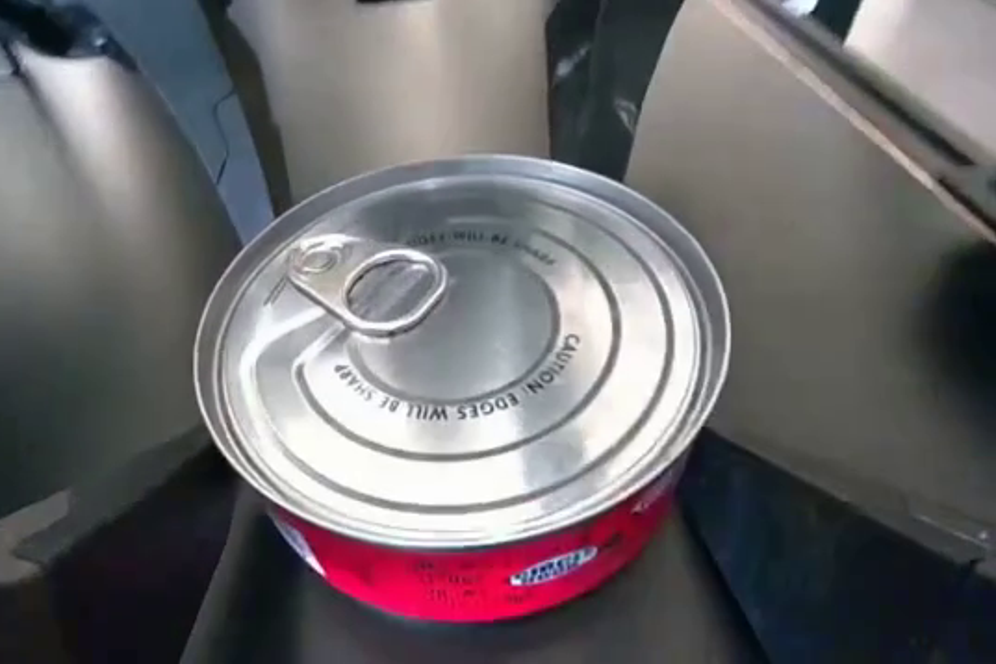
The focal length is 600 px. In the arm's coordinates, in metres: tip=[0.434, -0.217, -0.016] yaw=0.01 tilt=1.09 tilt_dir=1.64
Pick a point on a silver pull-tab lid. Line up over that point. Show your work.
Silver pull-tab lid: at (332, 258)
Going straight down, the gripper lands at: (464, 440)
Gap right in the image ≈ -0.018 m
Gap up in the image ≈ 0.013 m
Image right, in the arm's axes = (cos(yaw), sin(yaw)) = (cos(0.01), sin(0.01)) = (1.000, 0.010)
Image up, in the arm's axes = (-sin(yaw), cos(yaw)) = (-0.010, 1.000)
Move = gap right · image right + gap up · image up = -0.018 · (1.000, 0.010) + 0.013 · (-0.010, 1.000) = (-0.018, 0.013) m
New position = tip + move = (0.434, -0.217) + (-0.018, 0.013) = (0.416, -0.204) m
Distance to move = √((-0.018)² + 0.013²) = 0.022 m
Lined up to begin with (within 0.02 m)? 0.022 ≥ 0.02, so no
